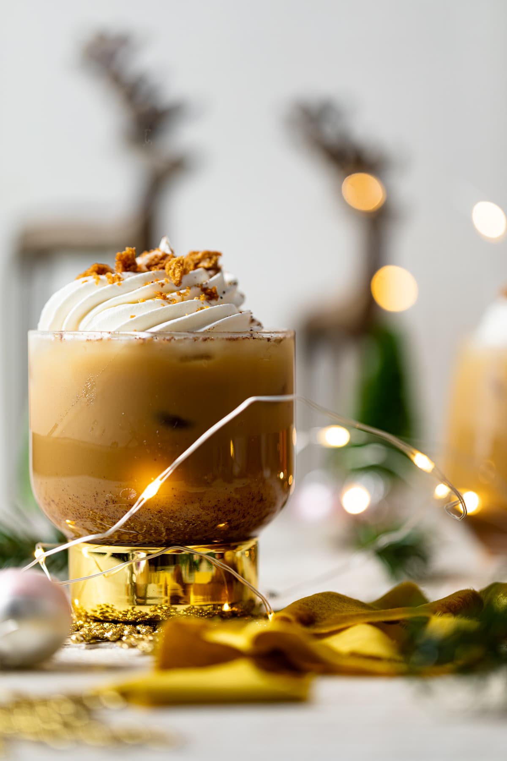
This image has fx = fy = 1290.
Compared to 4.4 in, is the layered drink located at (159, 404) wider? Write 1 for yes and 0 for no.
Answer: 0
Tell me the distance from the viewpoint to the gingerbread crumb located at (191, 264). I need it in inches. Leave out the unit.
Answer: 16.9
